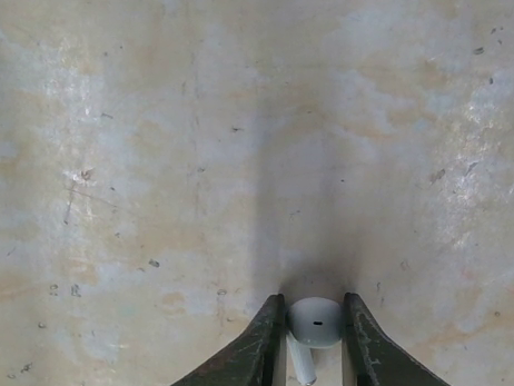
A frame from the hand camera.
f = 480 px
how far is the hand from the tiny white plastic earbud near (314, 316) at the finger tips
0.7 centimetres.
